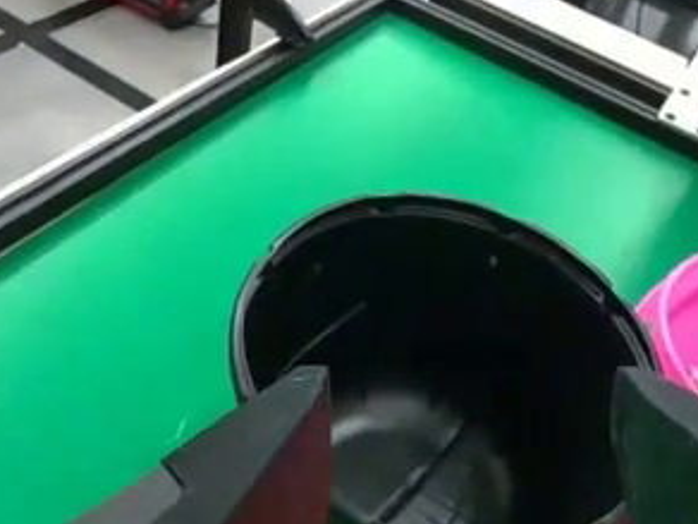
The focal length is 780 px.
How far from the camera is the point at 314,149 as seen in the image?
1.980 feet

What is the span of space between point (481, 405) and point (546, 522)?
0.076 m

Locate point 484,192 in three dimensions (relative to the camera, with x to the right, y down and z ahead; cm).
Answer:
(10.5, -5.4, 59.5)

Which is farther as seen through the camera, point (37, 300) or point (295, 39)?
point (295, 39)

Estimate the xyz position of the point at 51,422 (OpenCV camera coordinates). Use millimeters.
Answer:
(-153, 83, 413)

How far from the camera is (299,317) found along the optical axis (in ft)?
1.227

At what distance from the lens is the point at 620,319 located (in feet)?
1.092

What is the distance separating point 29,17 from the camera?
2.233 metres

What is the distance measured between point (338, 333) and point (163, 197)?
0.668 feet

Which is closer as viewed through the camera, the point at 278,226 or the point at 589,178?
the point at 278,226

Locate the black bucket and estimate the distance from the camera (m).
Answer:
(431, 374), 0.423 m

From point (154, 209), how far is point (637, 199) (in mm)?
376

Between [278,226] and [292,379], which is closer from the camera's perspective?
[292,379]

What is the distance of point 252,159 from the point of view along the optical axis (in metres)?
0.583

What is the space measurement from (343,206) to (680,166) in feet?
1.401

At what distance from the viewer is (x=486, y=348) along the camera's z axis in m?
0.401

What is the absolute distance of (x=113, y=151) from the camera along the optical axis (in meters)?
0.548

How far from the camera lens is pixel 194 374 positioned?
446 millimetres
